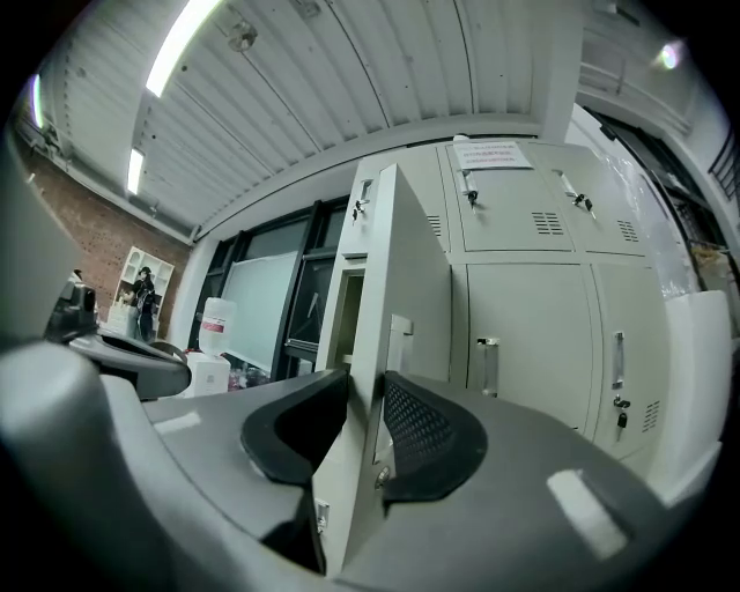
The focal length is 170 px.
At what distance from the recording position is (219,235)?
2635mm

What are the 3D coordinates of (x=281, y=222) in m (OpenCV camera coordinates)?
(-1.196, -0.940, 2.123)

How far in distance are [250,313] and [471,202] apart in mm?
2204

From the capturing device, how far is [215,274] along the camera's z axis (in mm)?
2436

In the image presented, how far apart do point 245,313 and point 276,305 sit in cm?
59.5

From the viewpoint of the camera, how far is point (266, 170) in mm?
1691

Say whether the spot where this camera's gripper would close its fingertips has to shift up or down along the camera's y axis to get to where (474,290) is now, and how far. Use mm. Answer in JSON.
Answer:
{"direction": "up", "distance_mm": 56}

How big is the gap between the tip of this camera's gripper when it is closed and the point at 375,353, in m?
0.017

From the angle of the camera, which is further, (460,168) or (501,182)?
(460,168)

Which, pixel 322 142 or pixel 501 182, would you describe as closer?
pixel 501 182

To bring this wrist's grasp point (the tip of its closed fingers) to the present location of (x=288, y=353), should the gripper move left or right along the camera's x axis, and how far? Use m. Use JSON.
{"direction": "left", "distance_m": 0.649}

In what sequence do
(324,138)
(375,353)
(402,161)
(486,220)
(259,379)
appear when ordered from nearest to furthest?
(375,353) → (486,220) → (402,161) → (324,138) → (259,379)

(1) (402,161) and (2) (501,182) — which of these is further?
(1) (402,161)

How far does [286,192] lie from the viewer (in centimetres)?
171.6

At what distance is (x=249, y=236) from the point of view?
8.193ft

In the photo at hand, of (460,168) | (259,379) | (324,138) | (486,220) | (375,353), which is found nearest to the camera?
(375,353)

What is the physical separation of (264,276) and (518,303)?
2216mm

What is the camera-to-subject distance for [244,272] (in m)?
2.111

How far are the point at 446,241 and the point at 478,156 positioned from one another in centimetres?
33.0

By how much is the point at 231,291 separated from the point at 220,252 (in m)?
1.386

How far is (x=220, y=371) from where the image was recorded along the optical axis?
102.5cm

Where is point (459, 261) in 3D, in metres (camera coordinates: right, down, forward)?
(0.184, -0.062, 0.335)

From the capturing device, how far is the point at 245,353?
1.619 metres

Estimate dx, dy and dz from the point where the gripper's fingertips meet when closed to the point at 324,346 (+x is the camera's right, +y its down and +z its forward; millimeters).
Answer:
(-101, 75, 288)

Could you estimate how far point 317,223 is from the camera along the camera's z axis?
173.2cm

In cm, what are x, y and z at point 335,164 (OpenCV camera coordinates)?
(-32.4, -120.6, 142.4)

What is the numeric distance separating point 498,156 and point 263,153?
2.237 m
